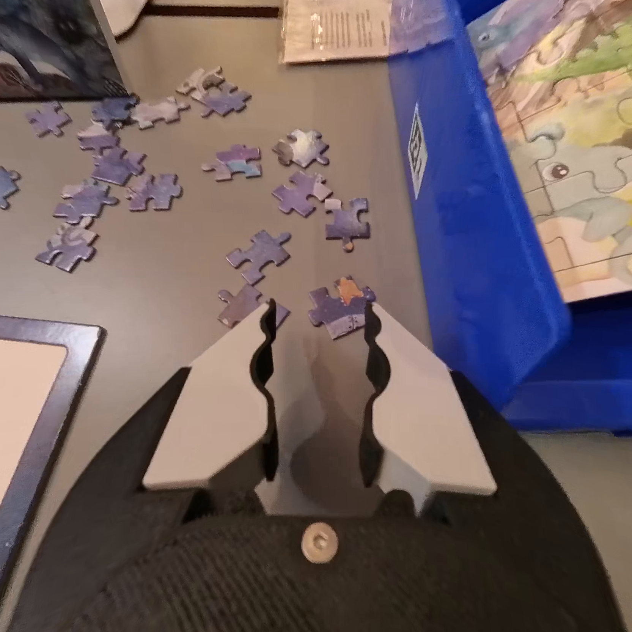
[request] For this image, is the spot at pixel x=392, y=252 less than 30 centimeters away from the camera?
[reply] Yes
[request] does the spot at pixel x=423, y=156 sit closer to the lens than the spot at pixel x=296, y=12 does
[reply] Yes
[request] Please report the distance between the lens and the spot at pixel x=424, y=499. [cm] Round it.
[reply] Somewhere near 6 centimeters.
[request] Answer this for the image: the spot at pixel x=202, y=455 closer to the camera than the spot at pixel x=387, y=262?
[reply] Yes
[request] Estimate the camera's range to the spot at pixel x=419, y=207. [cm] Round it.
[reply] 17 centimeters.
